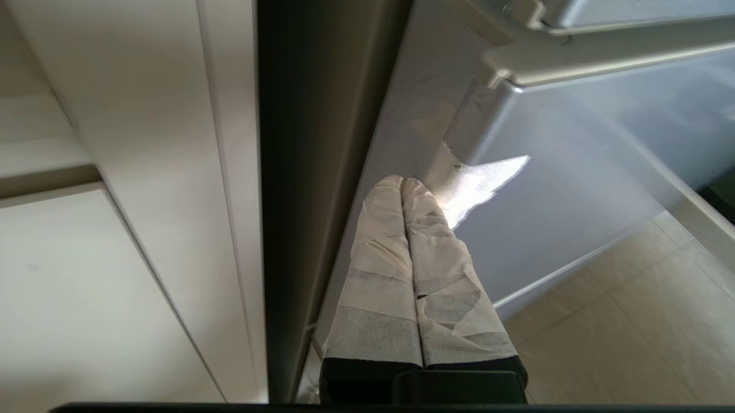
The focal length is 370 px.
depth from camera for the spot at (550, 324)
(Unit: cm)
Approximately 136 centimetres
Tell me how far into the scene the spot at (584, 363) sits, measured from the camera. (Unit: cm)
Approximately 130 centimetres
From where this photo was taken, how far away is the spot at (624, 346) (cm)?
Approximately 137 centimetres
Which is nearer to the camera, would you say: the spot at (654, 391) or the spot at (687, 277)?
The spot at (654, 391)
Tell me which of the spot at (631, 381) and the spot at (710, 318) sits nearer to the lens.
The spot at (631, 381)
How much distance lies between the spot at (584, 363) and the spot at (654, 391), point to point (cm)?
Approximately 25 centimetres
